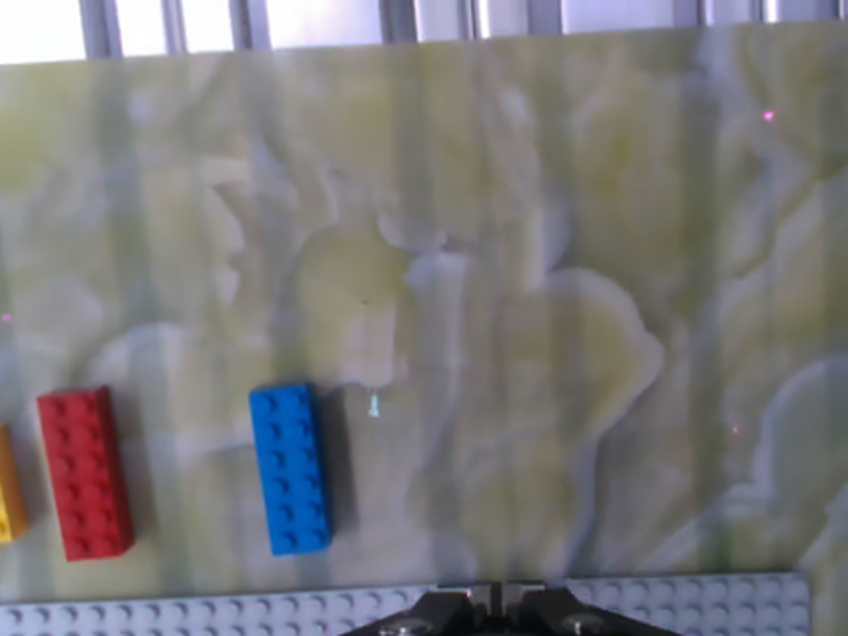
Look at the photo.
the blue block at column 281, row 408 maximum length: 48 mm
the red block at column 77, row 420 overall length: 47 mm
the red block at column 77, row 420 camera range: 251 mm
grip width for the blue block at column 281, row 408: 18 mm
